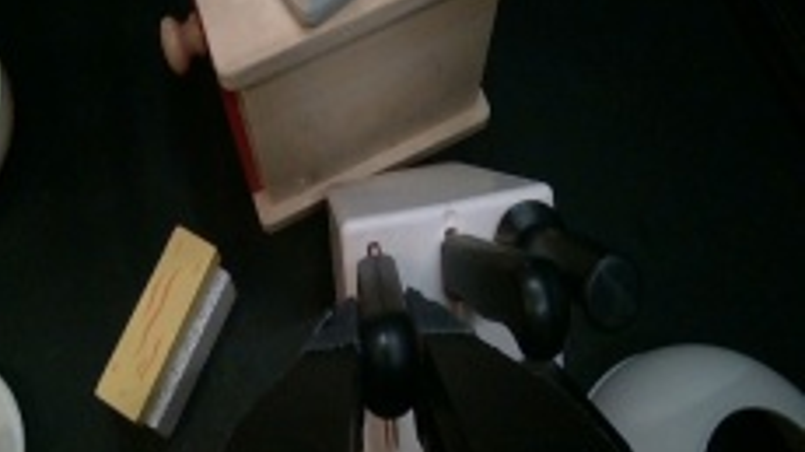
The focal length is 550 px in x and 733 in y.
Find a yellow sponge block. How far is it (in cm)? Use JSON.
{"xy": [187, 268], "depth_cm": 27.7}
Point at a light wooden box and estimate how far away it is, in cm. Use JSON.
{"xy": [397, 75], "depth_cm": 27.7}
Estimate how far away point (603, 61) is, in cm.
36.0
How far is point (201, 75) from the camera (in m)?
0.37
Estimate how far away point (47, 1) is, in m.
0.40
